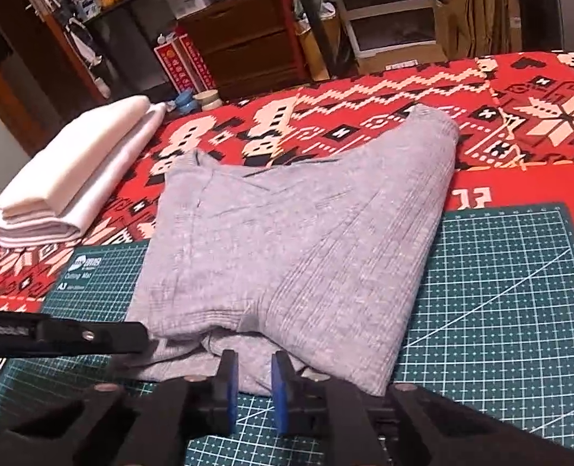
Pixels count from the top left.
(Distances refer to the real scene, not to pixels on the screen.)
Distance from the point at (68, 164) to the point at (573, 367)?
About 49.6 cm, straight-line.
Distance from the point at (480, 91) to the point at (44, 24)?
About 226.4 cm, straight-line.
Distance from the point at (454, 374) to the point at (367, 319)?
About 5.4 cm, straight-line.
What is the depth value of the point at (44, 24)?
Close to 170.5 cm.
